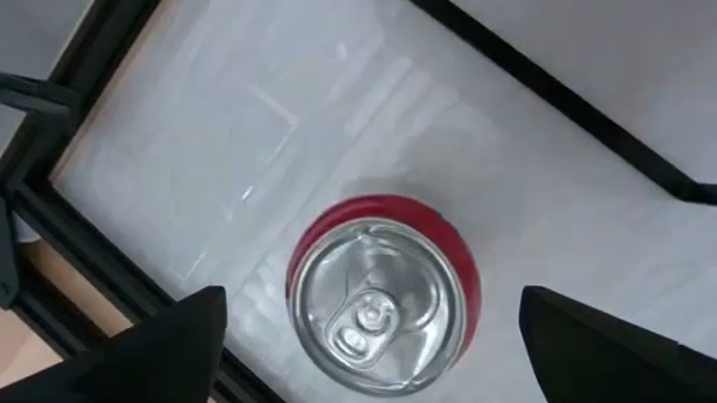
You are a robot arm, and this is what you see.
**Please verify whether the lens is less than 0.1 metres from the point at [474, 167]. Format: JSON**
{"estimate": false}

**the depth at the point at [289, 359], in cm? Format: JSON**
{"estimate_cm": 27}

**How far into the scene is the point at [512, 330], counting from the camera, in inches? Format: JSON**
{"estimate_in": 10}

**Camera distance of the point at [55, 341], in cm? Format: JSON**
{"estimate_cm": 27}

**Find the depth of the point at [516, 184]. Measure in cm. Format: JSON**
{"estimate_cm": 24}

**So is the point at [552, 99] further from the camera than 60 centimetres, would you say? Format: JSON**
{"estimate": false}

